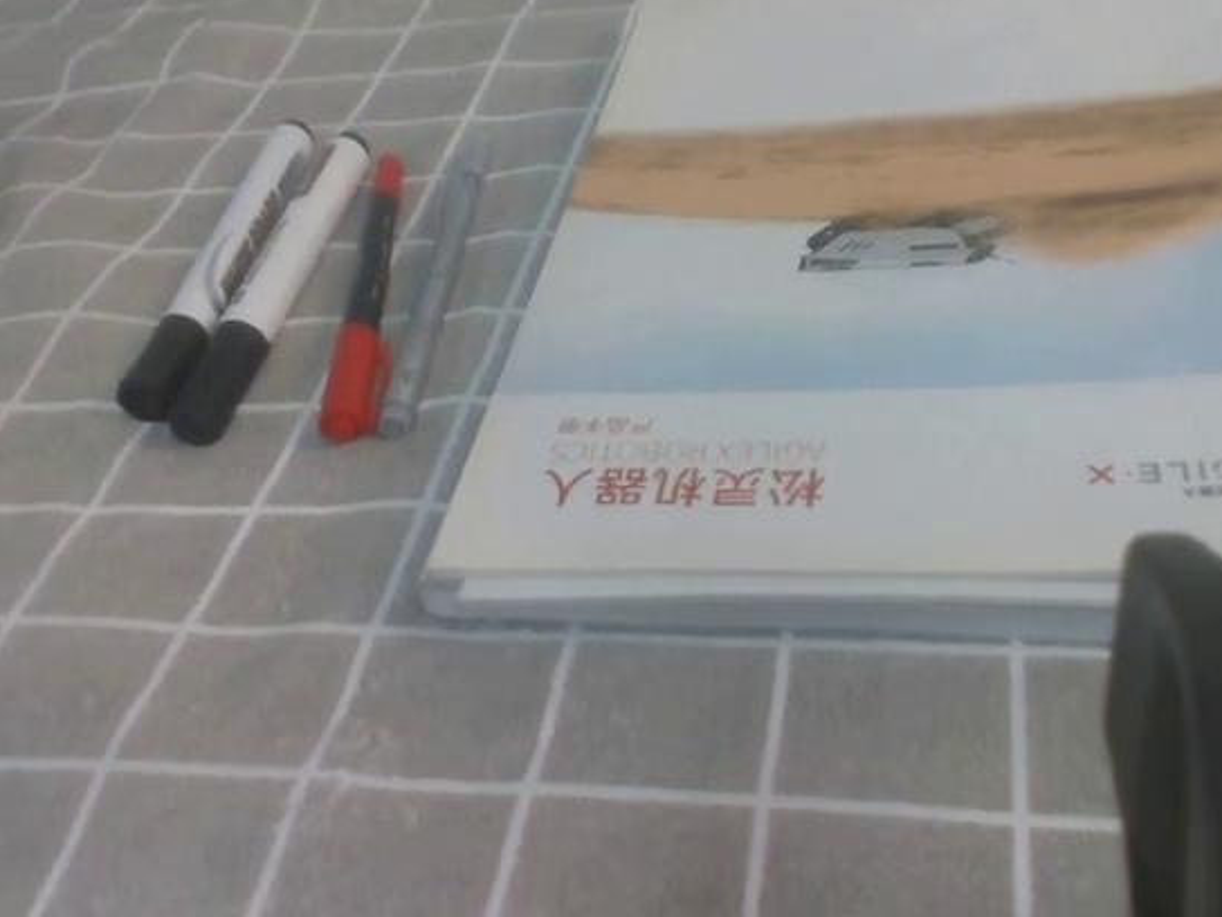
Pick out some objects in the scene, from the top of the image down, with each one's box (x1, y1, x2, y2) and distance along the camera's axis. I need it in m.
1. white and black marker: [117, 121, 314, 423], 0.382 m
2. white and black marker: [168, 133, 371, 445], 0.388 m
3. gray pen: [380, 146, 485, 438], 0.444 m
4. red marker pen: [319, 155, 404, 443], 0.372 m

